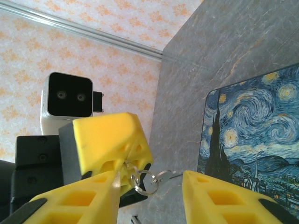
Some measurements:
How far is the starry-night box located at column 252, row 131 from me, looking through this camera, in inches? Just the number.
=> 7.3
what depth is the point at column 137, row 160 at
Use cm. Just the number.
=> 11.8
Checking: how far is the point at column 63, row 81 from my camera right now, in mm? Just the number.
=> 170
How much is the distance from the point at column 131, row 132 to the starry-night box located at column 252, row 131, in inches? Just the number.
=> 5.6
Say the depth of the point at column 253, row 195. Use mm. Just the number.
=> 66
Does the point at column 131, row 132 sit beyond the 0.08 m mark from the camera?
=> Yes
